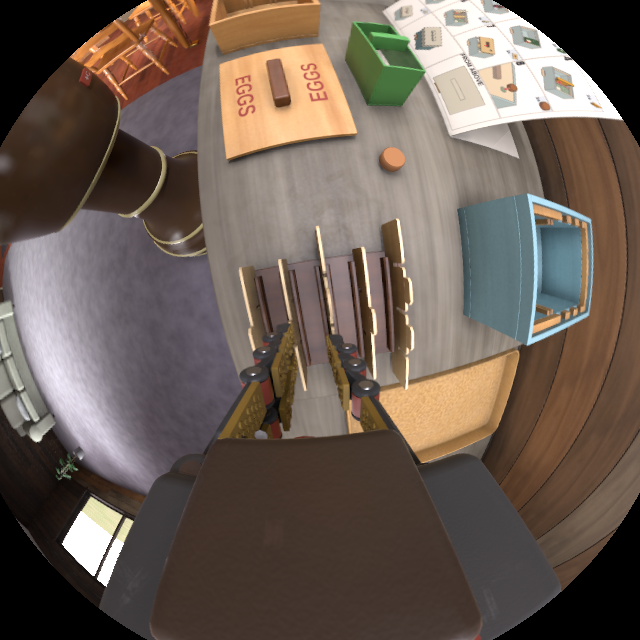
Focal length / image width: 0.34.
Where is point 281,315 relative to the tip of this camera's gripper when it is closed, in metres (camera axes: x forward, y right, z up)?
(0.113, -0.043, 0.034)

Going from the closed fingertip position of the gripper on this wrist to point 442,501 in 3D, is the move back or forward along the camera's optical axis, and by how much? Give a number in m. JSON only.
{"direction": "back", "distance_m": 0.137}

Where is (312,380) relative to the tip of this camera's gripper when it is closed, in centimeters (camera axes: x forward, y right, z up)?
(15.0, -0.5, -6.2)

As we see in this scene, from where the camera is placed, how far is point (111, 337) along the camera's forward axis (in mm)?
1071

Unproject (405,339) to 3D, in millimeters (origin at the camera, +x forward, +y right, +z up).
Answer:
(241, 99, -23)

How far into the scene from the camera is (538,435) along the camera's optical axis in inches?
12.37

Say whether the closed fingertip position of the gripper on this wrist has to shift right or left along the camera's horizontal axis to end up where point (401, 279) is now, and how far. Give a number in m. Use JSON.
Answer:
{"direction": "right", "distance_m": 0.095}

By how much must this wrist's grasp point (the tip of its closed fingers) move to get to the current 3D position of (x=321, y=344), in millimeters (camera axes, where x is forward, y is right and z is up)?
(126, 9, -5)

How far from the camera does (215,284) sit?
271 mm

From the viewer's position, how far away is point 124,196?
35.8cm

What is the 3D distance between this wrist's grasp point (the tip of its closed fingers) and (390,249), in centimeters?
15.9

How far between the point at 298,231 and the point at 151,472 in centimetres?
289.6

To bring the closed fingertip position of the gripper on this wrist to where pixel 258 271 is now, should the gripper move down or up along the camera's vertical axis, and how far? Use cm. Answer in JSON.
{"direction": "up", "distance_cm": 8.8}

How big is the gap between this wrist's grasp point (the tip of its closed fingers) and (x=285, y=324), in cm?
3.2

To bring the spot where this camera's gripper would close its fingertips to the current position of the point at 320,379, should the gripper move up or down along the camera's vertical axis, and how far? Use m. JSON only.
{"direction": "down", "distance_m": 0.060}

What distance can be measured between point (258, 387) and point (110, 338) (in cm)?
179.4

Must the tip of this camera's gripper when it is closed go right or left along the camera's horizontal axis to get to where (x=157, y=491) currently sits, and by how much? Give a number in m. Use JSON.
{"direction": "left", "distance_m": 0.033}

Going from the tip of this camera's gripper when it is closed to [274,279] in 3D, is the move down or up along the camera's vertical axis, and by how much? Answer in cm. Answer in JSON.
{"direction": "up", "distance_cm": 7.8}

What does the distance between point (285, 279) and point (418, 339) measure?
0.703ft

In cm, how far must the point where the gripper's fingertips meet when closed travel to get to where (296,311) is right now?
10.3
